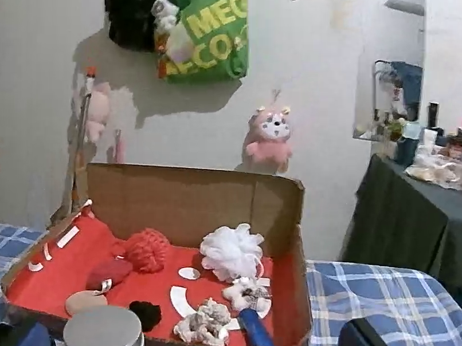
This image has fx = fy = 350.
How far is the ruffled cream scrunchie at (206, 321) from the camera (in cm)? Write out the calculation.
Physical size ≈ 5.8 cm
Edges: (182, 319), (231, 325)
Size in the image = √((231 - 182)² + (325 - 319)²) = 49 px
Depth = focal length · physical size / size in the image = 350 · 5.8 / 49 = 41.4 cm
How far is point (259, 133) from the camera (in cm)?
128.7
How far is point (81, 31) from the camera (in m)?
1.309
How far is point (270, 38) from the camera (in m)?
1.207
